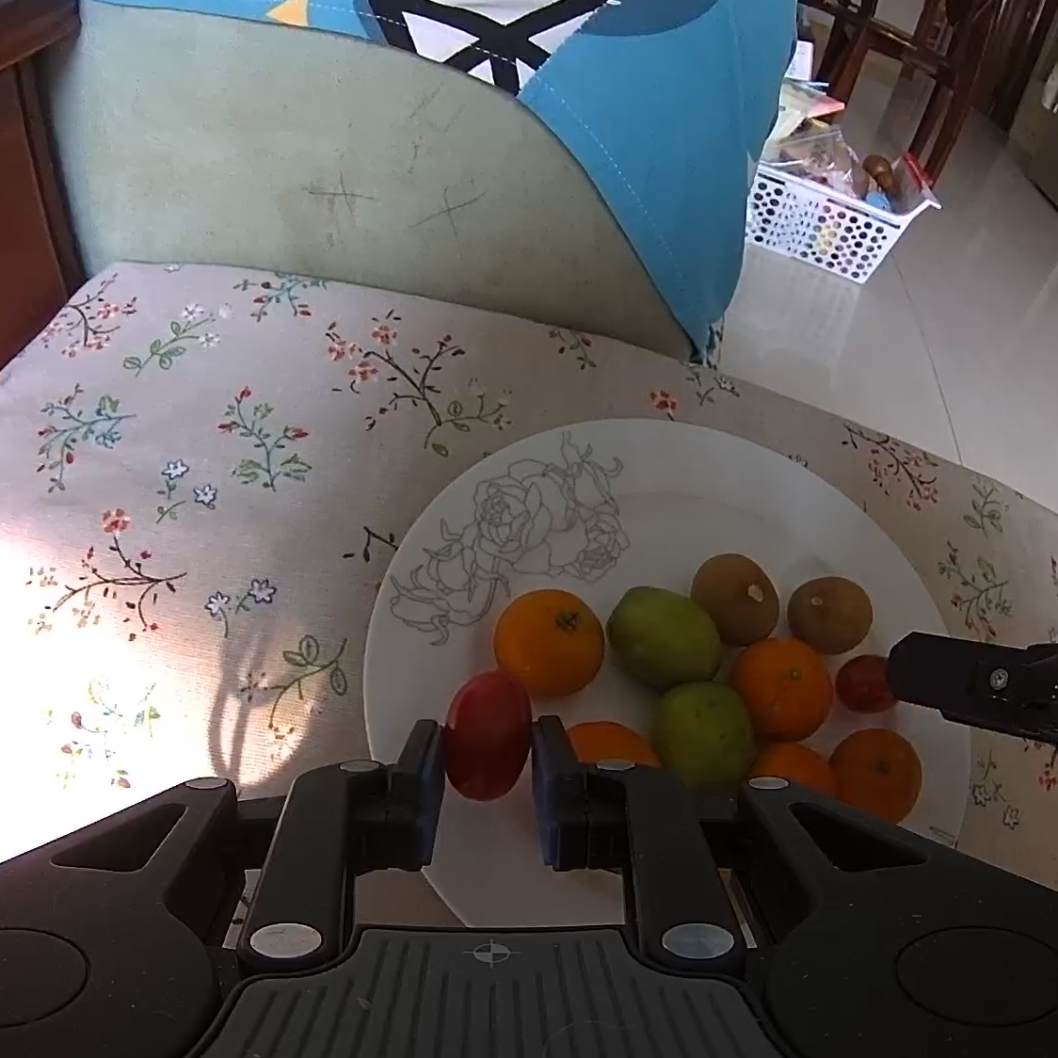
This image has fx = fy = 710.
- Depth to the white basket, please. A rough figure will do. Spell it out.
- Ninety-eight centimetres.
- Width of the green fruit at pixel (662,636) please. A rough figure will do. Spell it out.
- Four centimetres.
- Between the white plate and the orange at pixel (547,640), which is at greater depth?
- The white plate.
